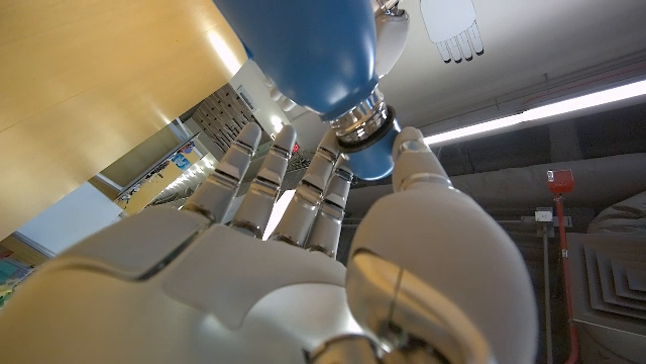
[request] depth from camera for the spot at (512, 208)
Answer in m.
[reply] 2.24
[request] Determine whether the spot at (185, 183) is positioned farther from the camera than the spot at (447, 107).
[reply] Yes
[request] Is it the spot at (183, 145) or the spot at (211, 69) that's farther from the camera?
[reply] spot at (183, 145)
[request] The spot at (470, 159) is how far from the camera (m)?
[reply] 3.33
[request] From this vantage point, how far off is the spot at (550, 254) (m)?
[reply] 1.93
